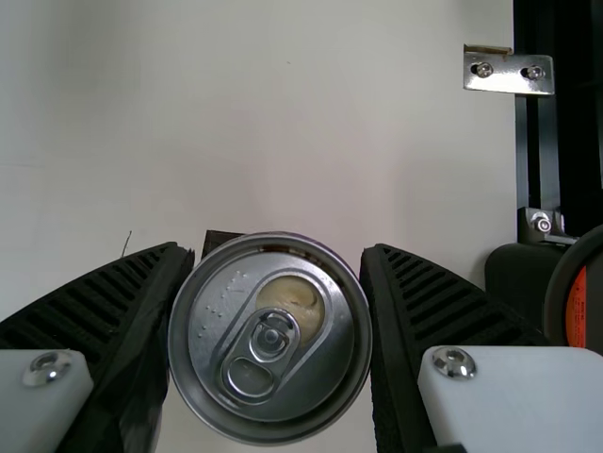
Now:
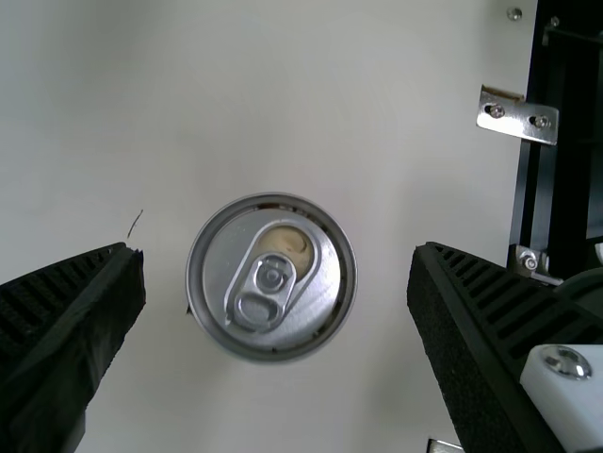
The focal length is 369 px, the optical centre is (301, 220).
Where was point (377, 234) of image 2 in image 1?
[374, 220]
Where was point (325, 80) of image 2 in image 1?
[297, 69]
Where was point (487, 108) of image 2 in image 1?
[473, 68]
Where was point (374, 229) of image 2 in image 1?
[370, 215]
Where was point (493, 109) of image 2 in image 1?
[479, 68]
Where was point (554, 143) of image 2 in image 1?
[552, 93]
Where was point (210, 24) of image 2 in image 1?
[171, 32]
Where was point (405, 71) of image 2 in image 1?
[379, 44]
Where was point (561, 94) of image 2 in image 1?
[552, 38]
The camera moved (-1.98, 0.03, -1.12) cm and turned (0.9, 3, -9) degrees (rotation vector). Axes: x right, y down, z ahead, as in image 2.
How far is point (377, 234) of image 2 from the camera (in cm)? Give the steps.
In image 1: (374, 220)
Lens distortion: small
Corrected for the turn = (374, 220) rotated by (-0.9, -3, 9) degrees = (353, 236)
Parallax in x = 353 - 377 = -24 px
Pixels from centre = 353 - 301 = 52 px
Depth = (focal length × move right - pixels from centre × move ahead) / parallax = (369 × (-1.98) - 52 × (-1.12)) / (-24) = (-730.62 - (-58.24)) / (-24) = -672.38 / (-24) = 28.0 cm
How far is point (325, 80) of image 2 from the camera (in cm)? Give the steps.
In image 1: (297, 69)
Lens distortion: small
Corrected for the turn = (297, 69) rotated by (-0.9, -3, 9) degrees = (301, 75)
Parallax in x = 301 - 325 = -24 px
Pixels from centre = 301 - 301 = 0 px
Depth = (focal length × move right - pixels from centre × move ahead) / parallax = (369 × (-1.98) - 0 × (-1.12)) / (-24) = (-730.62 - 0) / (-24) = -730.62 / (-24) = 30.4 cm
